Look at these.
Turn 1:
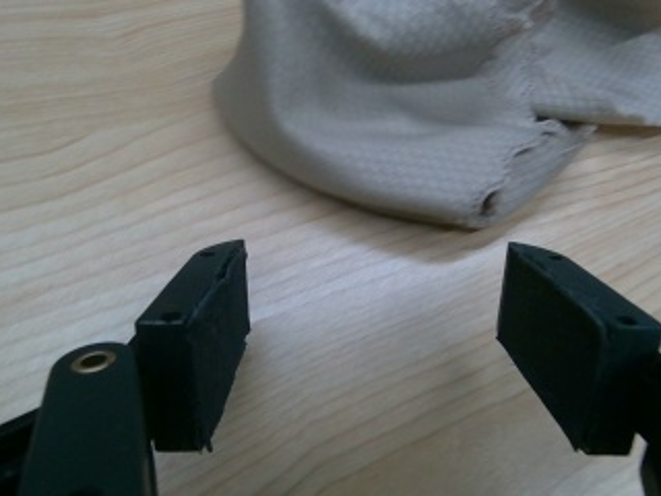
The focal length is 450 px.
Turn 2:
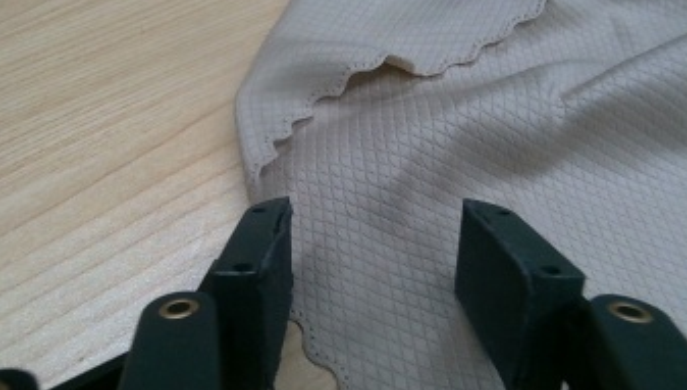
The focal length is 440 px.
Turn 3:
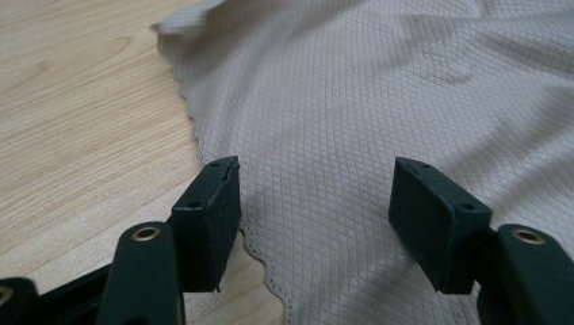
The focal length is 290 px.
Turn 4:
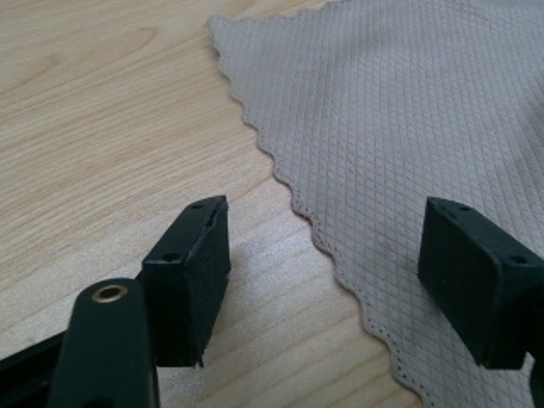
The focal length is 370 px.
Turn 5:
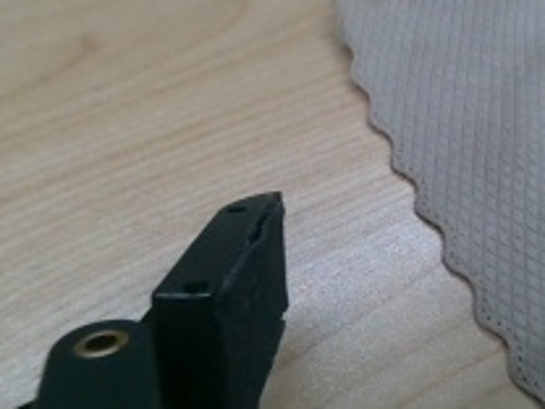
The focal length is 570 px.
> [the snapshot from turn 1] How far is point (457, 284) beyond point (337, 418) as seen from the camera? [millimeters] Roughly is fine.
about 21 millimeters
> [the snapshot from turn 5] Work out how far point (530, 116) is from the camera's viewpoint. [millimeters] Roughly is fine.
about 137 millimeters
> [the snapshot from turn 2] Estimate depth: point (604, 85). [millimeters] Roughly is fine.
about 132 millimeters
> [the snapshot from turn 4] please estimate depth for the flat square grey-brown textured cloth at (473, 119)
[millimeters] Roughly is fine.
about 134 millimeters
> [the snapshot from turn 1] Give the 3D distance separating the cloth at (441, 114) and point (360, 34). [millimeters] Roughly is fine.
about 35 millimeters
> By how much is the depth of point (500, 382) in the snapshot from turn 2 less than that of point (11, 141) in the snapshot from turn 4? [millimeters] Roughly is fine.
53 millimeters
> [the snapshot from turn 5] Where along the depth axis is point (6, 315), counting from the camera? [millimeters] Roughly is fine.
about 125 millimeters
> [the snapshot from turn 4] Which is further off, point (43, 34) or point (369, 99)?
point (43, 34)
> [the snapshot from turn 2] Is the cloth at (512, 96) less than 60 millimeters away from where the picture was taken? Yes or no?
no
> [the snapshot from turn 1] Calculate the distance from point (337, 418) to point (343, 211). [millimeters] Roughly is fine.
about 59 millimeters
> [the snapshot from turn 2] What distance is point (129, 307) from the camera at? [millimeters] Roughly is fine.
about 105 millimeters
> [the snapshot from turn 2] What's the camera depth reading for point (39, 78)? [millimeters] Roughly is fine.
about 145 millimeters
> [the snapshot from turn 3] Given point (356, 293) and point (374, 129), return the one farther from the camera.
point (374, 129)
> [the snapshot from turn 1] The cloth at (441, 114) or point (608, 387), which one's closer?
point (608, 387)
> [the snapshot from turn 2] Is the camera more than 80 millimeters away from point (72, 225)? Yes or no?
yes
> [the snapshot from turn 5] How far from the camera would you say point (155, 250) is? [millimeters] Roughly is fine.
about 129 millimeters
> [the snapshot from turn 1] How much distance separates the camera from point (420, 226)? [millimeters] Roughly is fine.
about 134 millimeters
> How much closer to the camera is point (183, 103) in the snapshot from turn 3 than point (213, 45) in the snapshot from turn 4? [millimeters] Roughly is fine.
25 millimeters
